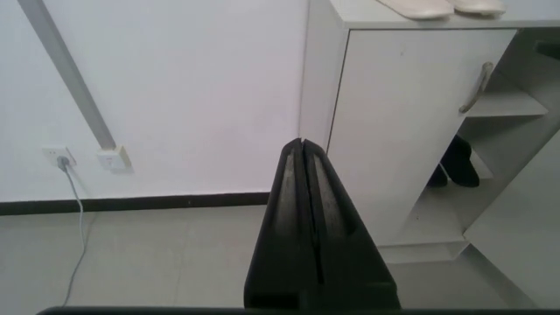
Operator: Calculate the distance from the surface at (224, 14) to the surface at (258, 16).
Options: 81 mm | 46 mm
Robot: 81 mm
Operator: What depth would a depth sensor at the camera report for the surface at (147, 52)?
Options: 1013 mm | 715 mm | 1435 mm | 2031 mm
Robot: 715 mm
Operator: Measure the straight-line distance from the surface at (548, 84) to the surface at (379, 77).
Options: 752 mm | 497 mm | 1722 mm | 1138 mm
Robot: 497 mm
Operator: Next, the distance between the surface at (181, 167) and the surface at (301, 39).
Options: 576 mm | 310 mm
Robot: 576 mm
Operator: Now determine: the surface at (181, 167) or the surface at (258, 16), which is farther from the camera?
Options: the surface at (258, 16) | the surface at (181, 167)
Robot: the surface at (181, 167)
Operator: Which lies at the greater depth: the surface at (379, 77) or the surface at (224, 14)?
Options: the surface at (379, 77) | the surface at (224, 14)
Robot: the surface at (224, 14)
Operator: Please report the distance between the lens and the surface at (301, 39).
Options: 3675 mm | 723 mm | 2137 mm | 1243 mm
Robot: 723 mm
